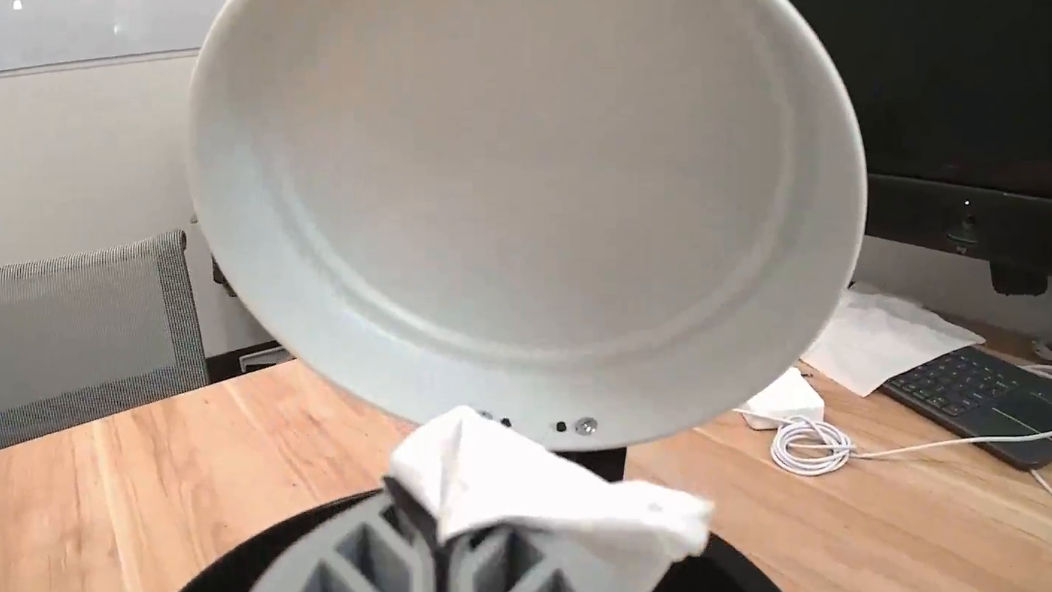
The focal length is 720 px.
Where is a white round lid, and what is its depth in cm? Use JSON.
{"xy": [527, 163], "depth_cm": 20.3}
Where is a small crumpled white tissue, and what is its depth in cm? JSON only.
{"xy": [527, 487], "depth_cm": 12.2}
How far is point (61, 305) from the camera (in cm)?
96.8
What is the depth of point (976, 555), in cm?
48.9
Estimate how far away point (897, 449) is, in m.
0.63
